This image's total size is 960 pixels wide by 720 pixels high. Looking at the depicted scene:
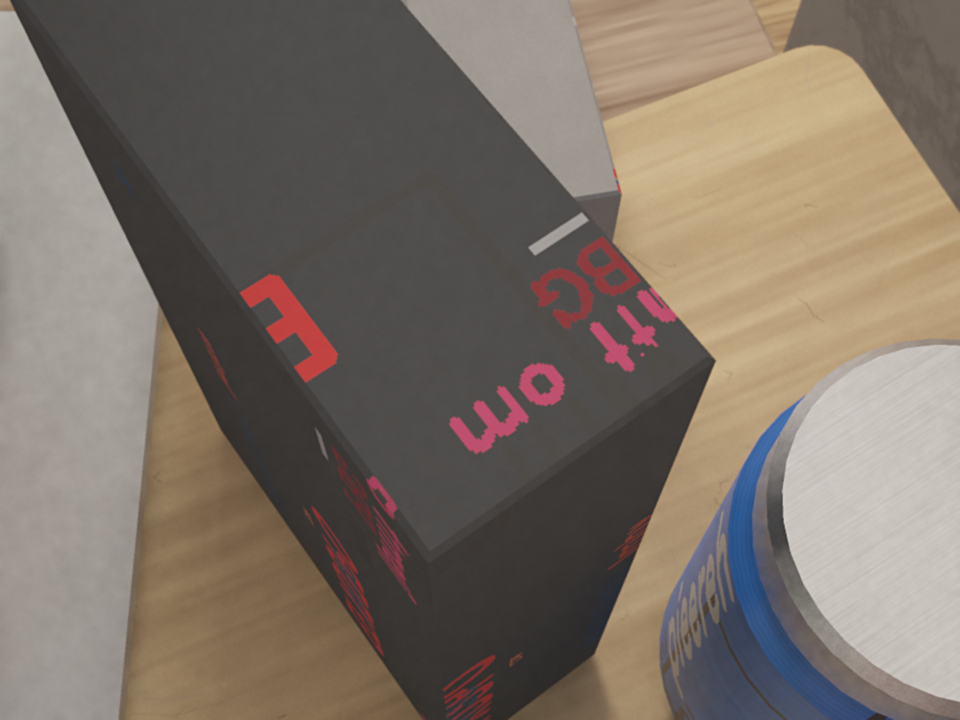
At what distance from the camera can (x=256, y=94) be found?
162 millimetres

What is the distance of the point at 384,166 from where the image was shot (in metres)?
0.158

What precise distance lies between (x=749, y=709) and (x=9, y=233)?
217mm

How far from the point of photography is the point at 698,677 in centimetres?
25.4

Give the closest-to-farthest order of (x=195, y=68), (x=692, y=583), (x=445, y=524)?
(x=445, y=524) → (x=195, y=68) → (x=692, y=583)

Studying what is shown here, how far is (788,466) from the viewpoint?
19.8 centimetres

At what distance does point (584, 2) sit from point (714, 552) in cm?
20.1

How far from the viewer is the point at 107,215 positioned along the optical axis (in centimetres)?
33.9

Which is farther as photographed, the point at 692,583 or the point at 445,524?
the point at 692,583

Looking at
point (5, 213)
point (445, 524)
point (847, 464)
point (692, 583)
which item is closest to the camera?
point (445, 524)

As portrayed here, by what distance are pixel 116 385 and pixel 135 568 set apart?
45 millimetres

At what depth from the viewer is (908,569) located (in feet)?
0.630

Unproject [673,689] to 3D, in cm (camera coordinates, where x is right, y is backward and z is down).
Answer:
(4.1, -28.0, 7.0)

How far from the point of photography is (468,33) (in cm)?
31.4

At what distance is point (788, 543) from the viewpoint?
0.193 m

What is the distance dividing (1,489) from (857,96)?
0.796 ft

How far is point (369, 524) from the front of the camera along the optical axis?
0.541ft

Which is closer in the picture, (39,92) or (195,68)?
(195,68)

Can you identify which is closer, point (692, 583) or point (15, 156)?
point (692, 583)

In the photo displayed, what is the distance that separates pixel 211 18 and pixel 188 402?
0.559 feet

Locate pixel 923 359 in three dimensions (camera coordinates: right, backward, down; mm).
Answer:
(69, -205, 0)

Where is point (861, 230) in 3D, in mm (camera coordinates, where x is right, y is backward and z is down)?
(99, -344, -34)

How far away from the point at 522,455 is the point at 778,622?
3.17 inches
